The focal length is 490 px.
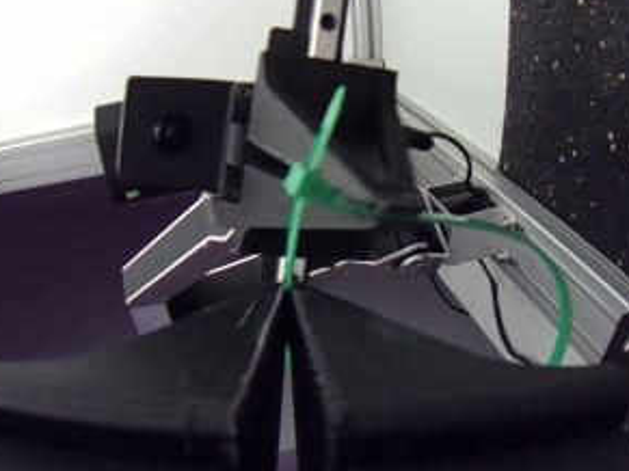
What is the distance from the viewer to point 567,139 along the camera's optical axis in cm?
37.1

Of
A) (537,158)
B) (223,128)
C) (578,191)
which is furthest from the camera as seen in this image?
(537,158)

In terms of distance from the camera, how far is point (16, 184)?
2.304 feet

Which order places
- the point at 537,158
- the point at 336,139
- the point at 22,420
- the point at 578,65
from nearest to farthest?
1. the point at 22,420
2. the point at 336,139
3. the point at 578,65
4. the point at 537,158

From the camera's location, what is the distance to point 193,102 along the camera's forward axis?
185mm

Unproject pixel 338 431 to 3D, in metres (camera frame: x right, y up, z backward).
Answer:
(0.002, -0.017, -0.041)

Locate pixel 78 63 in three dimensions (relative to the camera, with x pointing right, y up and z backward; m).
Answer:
(-0.368, 0.259, -0.669)

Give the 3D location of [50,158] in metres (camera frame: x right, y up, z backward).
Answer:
(-0.420, 0.112, -0.698)

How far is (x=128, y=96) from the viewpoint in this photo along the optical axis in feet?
0.59

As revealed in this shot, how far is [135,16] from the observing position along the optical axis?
65.4 centimetres

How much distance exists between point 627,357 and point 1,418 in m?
0.38

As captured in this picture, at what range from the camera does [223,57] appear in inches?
28.59

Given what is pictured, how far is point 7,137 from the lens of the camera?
69.4 cm

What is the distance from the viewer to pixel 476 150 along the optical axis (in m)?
0.54

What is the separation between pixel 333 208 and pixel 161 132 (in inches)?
4.30

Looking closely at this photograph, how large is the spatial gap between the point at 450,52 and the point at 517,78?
151mm

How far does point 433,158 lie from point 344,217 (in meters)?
0.51

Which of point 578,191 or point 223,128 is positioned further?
point 578,191

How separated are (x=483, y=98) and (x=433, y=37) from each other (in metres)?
0.13

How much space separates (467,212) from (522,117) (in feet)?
0.35

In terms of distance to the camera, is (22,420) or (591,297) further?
(591,297)

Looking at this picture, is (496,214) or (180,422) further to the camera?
(496,214)

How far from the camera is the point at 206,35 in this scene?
27.55 inches
